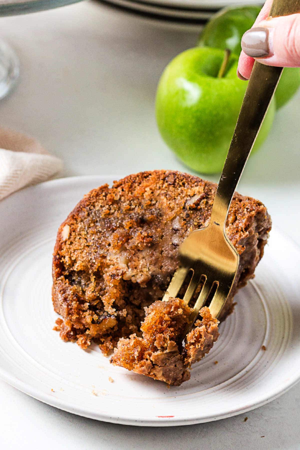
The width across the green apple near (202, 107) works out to 7.0 cm.
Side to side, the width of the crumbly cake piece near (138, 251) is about 8.2 cm.
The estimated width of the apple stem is 0.3 cm.
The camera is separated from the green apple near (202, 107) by 42.9 cm.
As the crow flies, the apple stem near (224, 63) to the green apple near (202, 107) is 3.1 cm.
